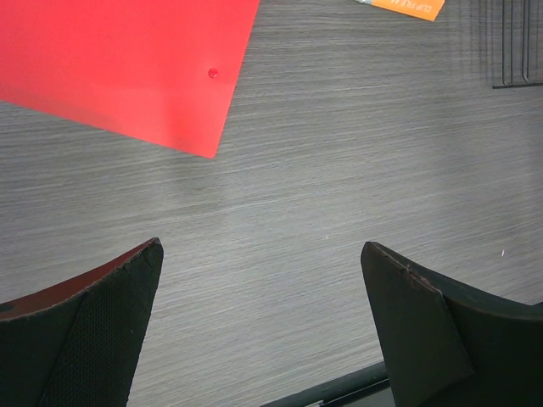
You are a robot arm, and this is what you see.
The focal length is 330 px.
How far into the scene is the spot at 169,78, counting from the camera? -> 11.2 inches
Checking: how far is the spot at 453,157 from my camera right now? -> 16.3 inches
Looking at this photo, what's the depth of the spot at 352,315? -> 15.4 inches
